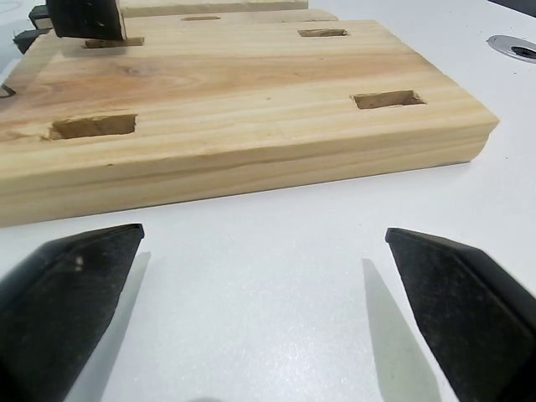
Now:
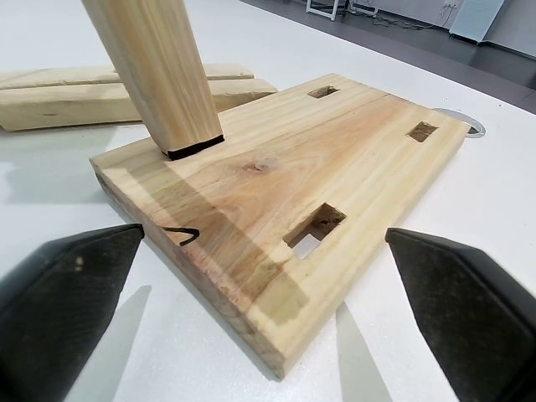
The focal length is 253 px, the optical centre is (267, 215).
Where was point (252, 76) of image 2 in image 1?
[306, 5]
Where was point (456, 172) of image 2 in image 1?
[521, 95]
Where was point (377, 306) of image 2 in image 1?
[437, 196]
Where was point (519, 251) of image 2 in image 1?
out of view
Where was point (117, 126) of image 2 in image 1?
hidden
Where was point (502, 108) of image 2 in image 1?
out of view
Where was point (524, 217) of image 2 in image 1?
out of view
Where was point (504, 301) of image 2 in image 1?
on the gripper
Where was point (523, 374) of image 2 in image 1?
on the gripper
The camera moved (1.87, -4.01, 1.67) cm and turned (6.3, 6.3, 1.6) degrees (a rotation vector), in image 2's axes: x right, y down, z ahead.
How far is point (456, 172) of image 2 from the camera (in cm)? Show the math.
Same point in image 1: (521, 95)
Lens distortion: small
With the camera's turn undone = (521, 95) rotated by (-6.3, -6.3, -1.6) degrees = (459, 131)
Shift in y = 131 - 172 = -41 px
Pixels from centre = 131 - 215 = -84 px
Depth = (focal length · move down - pixels from centre · move ahead) / shift = (253 · (-4.01) - (-84) · 1.67) / (-41) = (-1014.53 - (-140.28)) / (-41) = -874.25 / (-41) = 21.3 cm
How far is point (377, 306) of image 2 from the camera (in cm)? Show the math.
Same point in image 1: (437, 196)
Lens distortion: small
With the camera's turn undone = (437, 196) rotated by (-6.3, -6.3, -1.6) degrees = (399, 220)
Shift in y = 220 - 306 = -86 px
Pixels from centre = 220 - 215 = 5 px
Depth = (focal length · move down - pixels from centre · move ahead) / shift = (253 · (-4.01) - 5 · 1.67) / (-86) = (-1014.53 - 8.35) / (-86) = -1022.88 / (-86) = 11.9 cm
